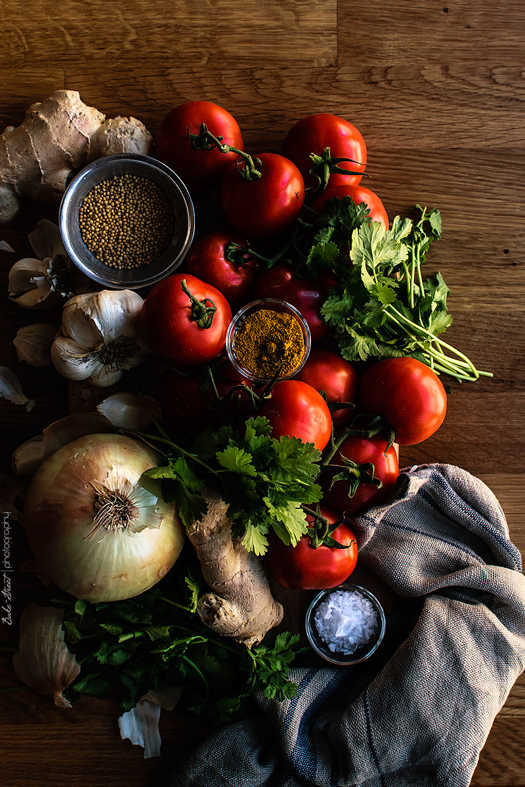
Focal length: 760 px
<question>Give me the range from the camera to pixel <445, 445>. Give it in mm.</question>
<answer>Approx. 500 mm</answer>
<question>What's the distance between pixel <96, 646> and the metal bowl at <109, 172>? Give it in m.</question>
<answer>Approx. 0.290 m</answer>
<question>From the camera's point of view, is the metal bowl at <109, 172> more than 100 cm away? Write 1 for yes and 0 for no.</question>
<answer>0</answer>
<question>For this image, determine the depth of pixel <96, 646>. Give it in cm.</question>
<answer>Approx. 45.7 cm</answer>
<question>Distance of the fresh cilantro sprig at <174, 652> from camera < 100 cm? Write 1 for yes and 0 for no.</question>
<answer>1</answer>
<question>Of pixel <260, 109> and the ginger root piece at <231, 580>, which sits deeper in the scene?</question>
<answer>Pixel <260, 109></answer>
